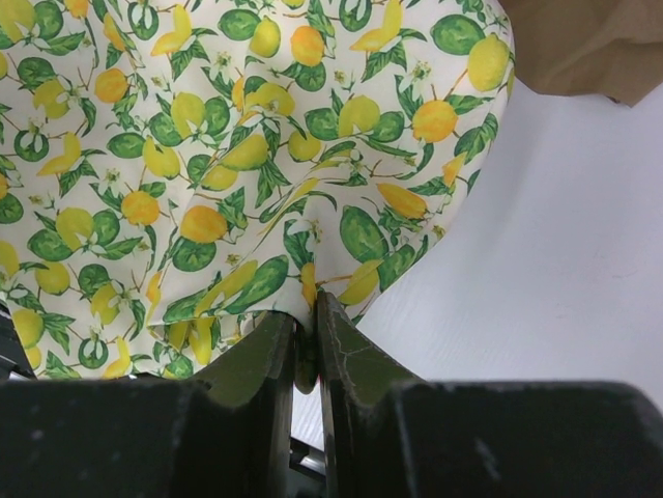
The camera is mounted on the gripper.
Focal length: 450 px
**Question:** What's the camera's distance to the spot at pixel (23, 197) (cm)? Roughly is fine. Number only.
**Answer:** 26

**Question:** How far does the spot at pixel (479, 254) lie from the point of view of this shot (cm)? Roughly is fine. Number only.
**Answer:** 38

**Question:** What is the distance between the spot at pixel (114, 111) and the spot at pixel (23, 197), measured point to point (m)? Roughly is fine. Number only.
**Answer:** 0.08

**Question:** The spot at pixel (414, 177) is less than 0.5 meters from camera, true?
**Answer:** Yes.

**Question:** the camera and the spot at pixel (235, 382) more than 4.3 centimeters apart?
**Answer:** Yes.

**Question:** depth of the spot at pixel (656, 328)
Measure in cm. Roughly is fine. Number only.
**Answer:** 38

